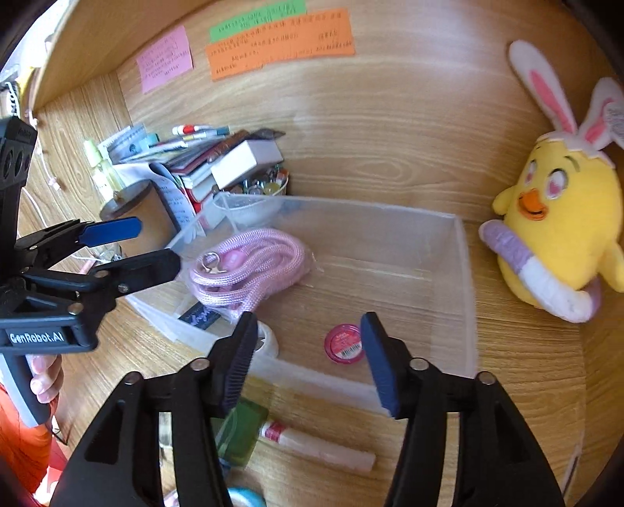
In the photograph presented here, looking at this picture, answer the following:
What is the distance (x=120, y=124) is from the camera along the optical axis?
1.080 feet

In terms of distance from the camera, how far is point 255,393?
6.86 inches

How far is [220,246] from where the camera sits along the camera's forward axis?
222 millimetres

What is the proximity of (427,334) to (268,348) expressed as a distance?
136mm

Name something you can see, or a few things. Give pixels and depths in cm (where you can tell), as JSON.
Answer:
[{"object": "bagged pink rope", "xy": [250, 263]}, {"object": "white tape roll", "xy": [267, 339], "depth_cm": 17.8}, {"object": "green packet", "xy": [238, 433], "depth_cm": 12.3}, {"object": "white tube", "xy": [316, 445], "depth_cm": 13.0}, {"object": "clear plastic bin", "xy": [466, 273]}, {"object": "small pink round tin", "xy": [344, 343], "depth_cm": 18.2}]

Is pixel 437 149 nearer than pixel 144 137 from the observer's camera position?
Yes

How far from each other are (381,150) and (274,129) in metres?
0.147

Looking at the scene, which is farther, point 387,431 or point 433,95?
point 433,95

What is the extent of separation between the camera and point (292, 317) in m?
0.223

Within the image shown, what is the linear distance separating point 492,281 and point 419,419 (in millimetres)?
236

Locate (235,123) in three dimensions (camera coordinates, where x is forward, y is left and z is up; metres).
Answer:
(0.309, 0.108, 0.202)

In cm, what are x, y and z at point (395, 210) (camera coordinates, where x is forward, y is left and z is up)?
(19.9, -7.7, 4.3)

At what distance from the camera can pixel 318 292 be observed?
0.785 feet

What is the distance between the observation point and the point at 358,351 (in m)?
0.175

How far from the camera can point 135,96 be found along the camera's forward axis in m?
0.303

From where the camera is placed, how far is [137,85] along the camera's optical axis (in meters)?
0.282

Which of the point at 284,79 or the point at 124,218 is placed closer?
the point at 124,218

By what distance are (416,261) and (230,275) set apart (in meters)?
0.180
